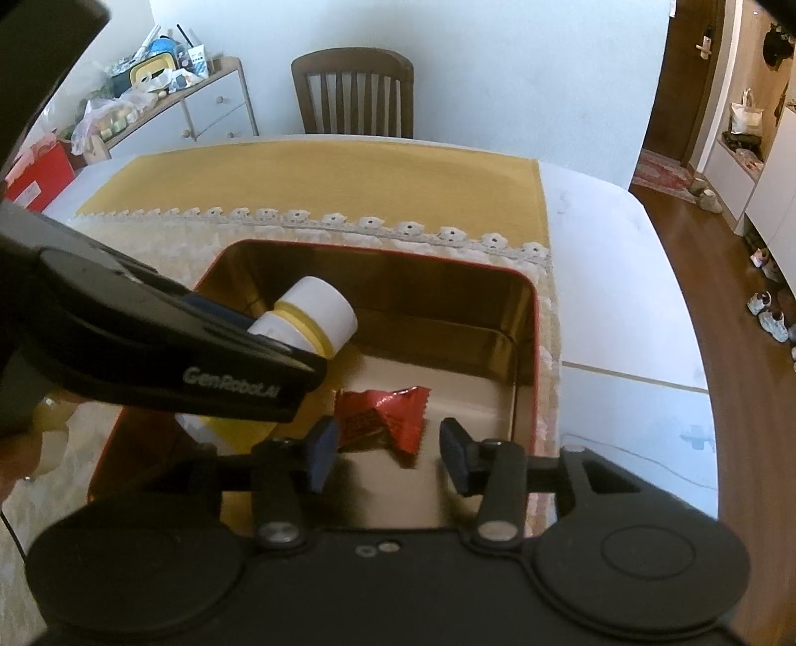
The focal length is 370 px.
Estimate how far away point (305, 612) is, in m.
0.039
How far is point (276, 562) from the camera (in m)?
0.048
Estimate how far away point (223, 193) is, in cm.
36.5
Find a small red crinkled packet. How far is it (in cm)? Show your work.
Position in the image: (366, 413)
Edge pixels: (334, 411), (423, 421)
Size in the image = sqrt((423 - 334)^2 + (421 - 411)^2) = 90 px
Real size ≈ 4.6 cm
Depth = focal length * real size / size in the image = 370 * 4.6 / 90 = 18.9 cm
